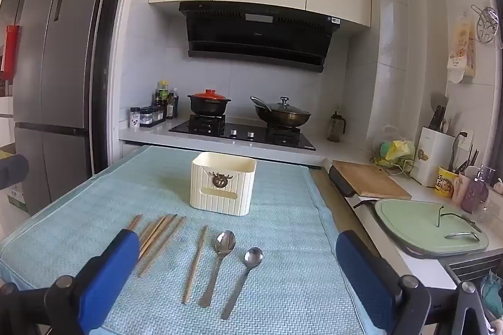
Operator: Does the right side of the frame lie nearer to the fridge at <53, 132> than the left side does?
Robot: no
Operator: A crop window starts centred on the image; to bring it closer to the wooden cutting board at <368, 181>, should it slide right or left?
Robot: right
